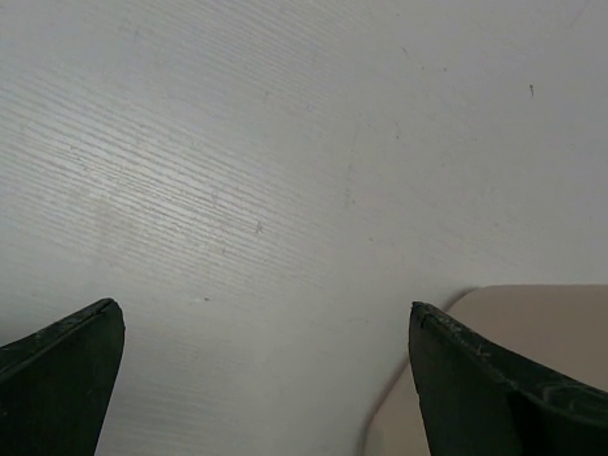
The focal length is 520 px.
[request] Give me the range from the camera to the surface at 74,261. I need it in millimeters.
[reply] 257 millimeters.
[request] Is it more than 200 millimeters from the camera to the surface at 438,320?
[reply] Nope.
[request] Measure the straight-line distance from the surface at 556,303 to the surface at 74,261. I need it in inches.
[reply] 10.4 inches.
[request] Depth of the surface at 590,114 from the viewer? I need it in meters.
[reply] 0.451 meters.
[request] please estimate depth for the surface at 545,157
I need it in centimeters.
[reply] 42.3 centimeters.
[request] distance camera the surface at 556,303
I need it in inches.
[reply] 11.5 inches.
